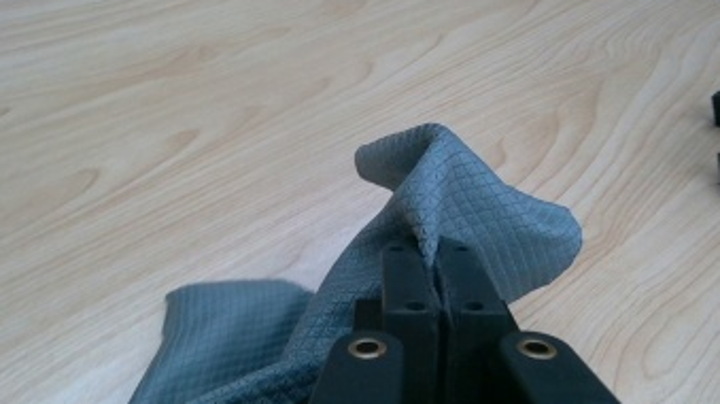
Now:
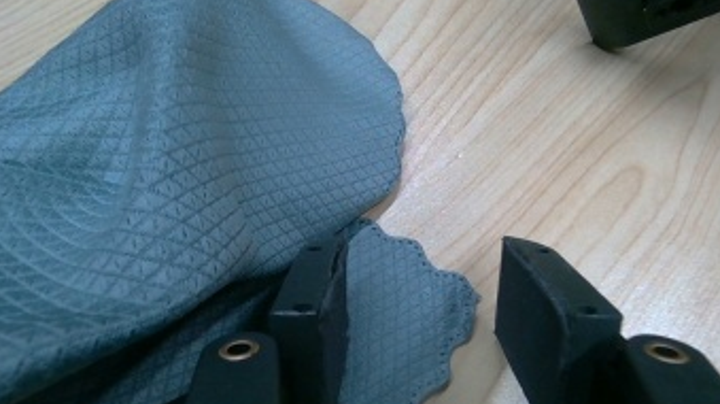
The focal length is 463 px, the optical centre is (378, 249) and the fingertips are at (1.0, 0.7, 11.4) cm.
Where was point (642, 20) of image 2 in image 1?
out of view
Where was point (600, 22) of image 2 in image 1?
out of view
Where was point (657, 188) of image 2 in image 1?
out of view
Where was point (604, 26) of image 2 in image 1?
out of view
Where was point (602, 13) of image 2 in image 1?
out of view
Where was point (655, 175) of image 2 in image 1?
out of view
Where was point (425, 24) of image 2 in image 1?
[622, 155]
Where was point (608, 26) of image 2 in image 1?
out of view
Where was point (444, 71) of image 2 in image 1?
[636, 184]
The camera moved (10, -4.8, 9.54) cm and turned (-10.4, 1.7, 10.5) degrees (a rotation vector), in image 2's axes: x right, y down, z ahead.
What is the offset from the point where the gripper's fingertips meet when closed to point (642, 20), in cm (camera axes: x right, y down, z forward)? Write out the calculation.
In image 1: out of view, so can't triangulate
Estimated depth ≈ 13.7 cm
Right of the camera ≈ 7.9 cm
Down from the camera ≈ -6.9 cm
Offset = (right, down, depth) - fingertips = (7.9, -6.9, 13.7) - (1.0, 0.7, 11.4) = (6.9, -7.6, 2.3) cm
If I closed now, would that point be between the fingertips? no
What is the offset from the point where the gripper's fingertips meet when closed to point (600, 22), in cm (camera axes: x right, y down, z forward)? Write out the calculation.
In image 1: out of view, so can't triangulate
Estimated depth ≈ 14.5 cm
Right of the camera = (x - centre x) · depth / focal length = (600 - 378) · 14.5 / 463 = 7.0 cm
Down from the camera = (y - centre y) · depth / focal length = (22 - 249) · 14.5 / 463 = -7.1 cm
Offset = (right, down, depth) - fingertips = (7.0, -7.1, 14.5) - (1.0, 0.7, 11.4) = (6.0, -7.8, 3.1) cm
If I closed now, would that point be between the fingertips? no
